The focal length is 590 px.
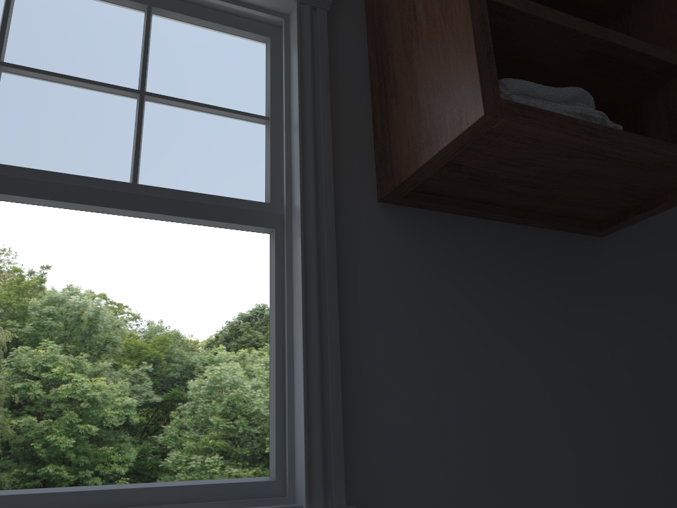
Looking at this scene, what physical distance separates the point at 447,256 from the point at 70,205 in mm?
745

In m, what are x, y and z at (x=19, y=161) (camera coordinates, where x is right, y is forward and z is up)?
(-1.43, 2.63, 0.42)

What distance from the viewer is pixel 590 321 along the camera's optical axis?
1.38 meters

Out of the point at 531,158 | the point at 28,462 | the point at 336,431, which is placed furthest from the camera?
the point at 28,462

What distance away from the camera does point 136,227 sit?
14111mm

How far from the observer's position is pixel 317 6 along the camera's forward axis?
1.29 m

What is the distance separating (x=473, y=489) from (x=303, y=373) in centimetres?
41

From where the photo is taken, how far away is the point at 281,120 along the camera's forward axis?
128 cm

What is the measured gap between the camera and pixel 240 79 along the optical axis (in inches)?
126

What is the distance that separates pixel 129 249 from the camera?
45.4 feet

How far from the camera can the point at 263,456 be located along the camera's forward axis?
12.6 metres

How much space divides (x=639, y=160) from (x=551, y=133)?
230mm

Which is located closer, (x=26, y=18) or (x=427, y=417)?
(x=427, y=417)

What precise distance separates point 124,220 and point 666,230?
13.9 metres

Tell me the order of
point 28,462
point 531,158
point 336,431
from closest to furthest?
point 336,431 < point 531,158 < point 28,462

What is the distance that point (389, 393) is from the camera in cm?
110

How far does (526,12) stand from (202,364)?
42.5 feet

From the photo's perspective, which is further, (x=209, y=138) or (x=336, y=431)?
(x=209, y=138)

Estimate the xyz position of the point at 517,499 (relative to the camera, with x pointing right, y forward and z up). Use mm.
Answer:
(349, 1144, -478)

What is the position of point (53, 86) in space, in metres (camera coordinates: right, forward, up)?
(-1.36, 2.81, 0.80)

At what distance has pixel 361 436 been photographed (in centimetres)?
105

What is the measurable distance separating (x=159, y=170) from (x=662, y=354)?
2.29m

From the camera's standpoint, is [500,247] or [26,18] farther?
[26,18]
